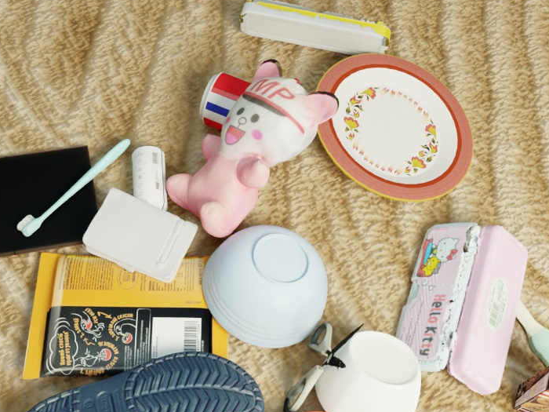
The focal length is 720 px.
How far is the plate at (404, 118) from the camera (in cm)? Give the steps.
Edge pixels: (319, 130), (471, 130)
Physical size across the line of sight ≈ 20.3 cm
Size in pixels = 471 - 319 = 152 px
Distance from the camera = focal length · physical size / size in pixels = 720 · 20.3 / 152 = 96.2 cm
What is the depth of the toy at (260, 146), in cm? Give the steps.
Edge pixels: (329, 93), (209, 235)
Physical size across the line of sight ≈ 21.9 cm
Size in pixels = √((329 - 209)² + (235 - 93)²) = 186 px
Distance from the camera = focal length · physical size / size in pixels = 720 · 21.9 / 186 = 84.8 cm
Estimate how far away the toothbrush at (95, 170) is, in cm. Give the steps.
Edge pixels: (21, 232), (129, 139)
Physical size across the line of sight ≈ 17.5 cm
Size in pixels = √((129 - 21)² + (232 - 139)²) = 143 px
Distance from the camera = focal length · physical size / size in pixels = 720 · 17.5 / 143 = 88.1 cm
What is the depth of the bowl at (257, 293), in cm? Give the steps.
Edge pixels: (202, 286), (328, 286)
Physical size across the line of sight ≈ 14.4 cm
Size in pixels = 328 - 202 = 126 px
Distance from the camera = focal length · physical size / size in pixels = 720 · 14.4 / 126 = 82.3 cm
